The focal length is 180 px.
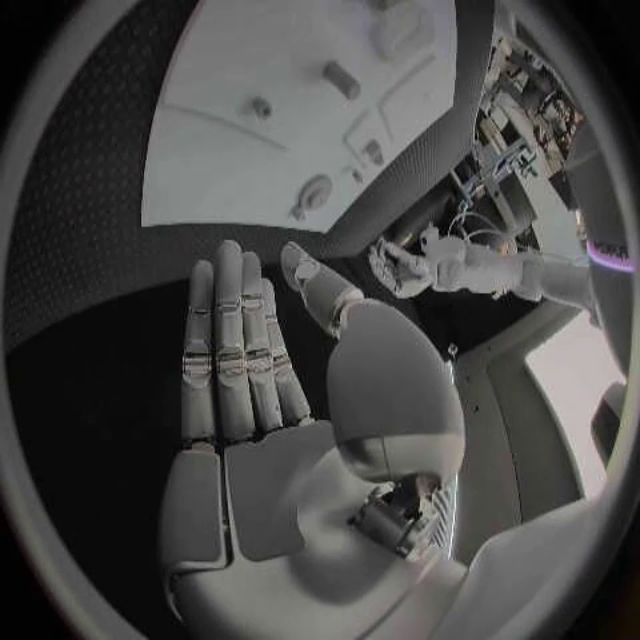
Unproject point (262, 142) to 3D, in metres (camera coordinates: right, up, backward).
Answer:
(-0.056, 0.150, -0.149)

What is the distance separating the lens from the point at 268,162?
0.176 metres

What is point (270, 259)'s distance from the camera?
0.399 meters

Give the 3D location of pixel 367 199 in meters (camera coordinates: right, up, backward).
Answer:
(0.139, 0.254, -0.422)

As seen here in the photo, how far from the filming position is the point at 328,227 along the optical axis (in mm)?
427

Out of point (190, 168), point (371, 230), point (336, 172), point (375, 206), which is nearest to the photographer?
point (190, 168)

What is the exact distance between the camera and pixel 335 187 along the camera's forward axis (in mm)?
298

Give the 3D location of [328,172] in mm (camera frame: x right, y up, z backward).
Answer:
(22, 190, -253)

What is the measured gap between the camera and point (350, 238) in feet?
2.017

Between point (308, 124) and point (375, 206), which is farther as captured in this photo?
point (375, 206)

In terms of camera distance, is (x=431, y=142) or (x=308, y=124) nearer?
(x=308, y=124)

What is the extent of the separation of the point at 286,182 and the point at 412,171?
0.409 meters

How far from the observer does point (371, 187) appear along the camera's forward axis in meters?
0.376

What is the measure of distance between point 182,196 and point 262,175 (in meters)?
0.097

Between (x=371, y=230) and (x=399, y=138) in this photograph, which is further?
(x=371, y=230)

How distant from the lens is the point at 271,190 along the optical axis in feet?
0.720

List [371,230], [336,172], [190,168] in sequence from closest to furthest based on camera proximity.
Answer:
[190,168] < [336,172] < [371,230]

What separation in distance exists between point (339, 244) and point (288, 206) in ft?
1.199

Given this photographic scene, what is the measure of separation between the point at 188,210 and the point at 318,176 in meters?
0.191

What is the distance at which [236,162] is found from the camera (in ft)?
0.496

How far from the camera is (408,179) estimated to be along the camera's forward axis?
435 millimetres

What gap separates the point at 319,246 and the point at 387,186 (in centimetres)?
23.8

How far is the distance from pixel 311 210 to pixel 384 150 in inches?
6.87
